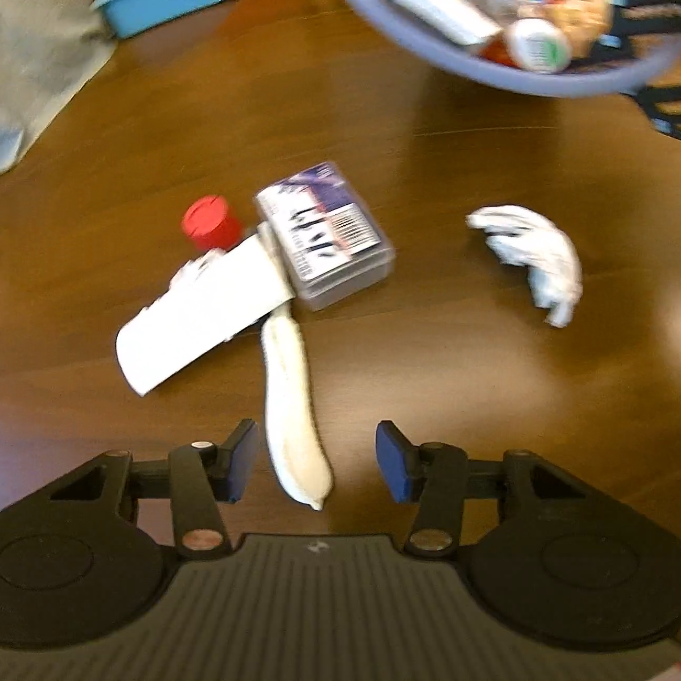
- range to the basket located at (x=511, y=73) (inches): 5
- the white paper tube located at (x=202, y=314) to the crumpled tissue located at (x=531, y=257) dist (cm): 18
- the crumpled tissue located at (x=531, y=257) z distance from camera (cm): 17
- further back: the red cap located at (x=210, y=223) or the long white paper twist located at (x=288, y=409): red cap
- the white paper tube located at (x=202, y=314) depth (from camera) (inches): 8
